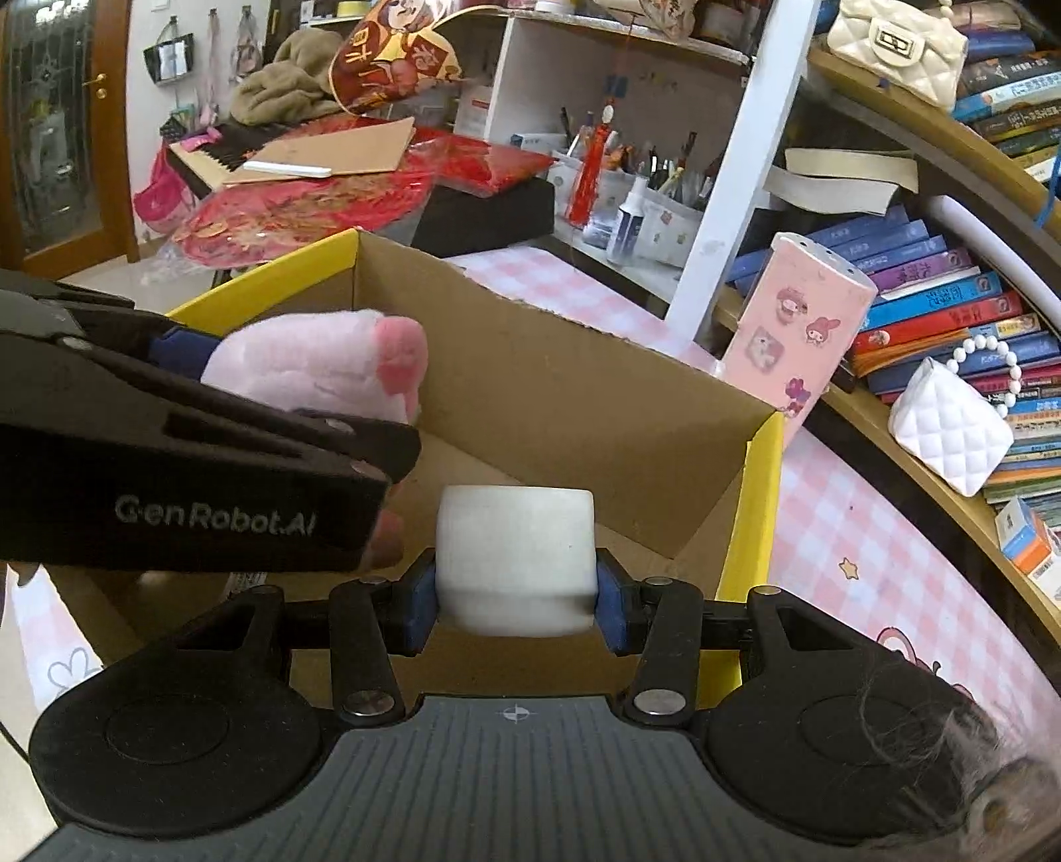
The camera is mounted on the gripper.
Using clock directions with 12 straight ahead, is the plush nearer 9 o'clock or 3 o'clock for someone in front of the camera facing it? 3 o'clock
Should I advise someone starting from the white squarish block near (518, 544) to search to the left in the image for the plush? yes
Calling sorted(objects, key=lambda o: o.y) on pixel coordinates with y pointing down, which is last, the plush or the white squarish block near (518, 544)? the white squarish block
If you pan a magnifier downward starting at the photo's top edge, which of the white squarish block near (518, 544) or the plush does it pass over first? the plush
